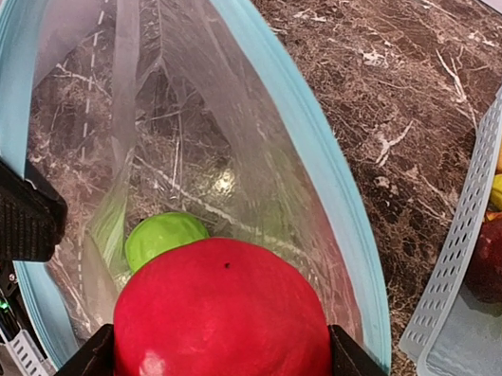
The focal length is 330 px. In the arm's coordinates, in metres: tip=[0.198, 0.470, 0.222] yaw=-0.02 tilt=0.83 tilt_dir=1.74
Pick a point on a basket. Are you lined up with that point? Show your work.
Basket: at (455, 344)
Where the gripper would land if it went straight down: (222, 344)
Gap right in the picture ≈ 0.183 m
Gap up in the picture ≈ -0.051 m
Picture right, in the arm's axes = (cos(yaw), sin(yaw)) = (cos(-0.02), sin(-0.02)) = (1.000, -0.020)
Picture up, in the arm's axes = (-sin(yaw), cos(yaw)) = (0.020, 1.000)
Move = gap right × picture right + gap up × picture up = 0.183 × (1.000, -0.020) + (-0.051) × (0.020, 1.000) = (0.182, -0.055) m
Goal = tip + move = (0.198, 0.470) + (0.182, -0.055) = (0.380, 0.415) m
Distance to move = √(0.182² + (-0.055)²) = 0.190 m
Lined up (within 0.02 m)? 0.190 ≥ 0.02, so no
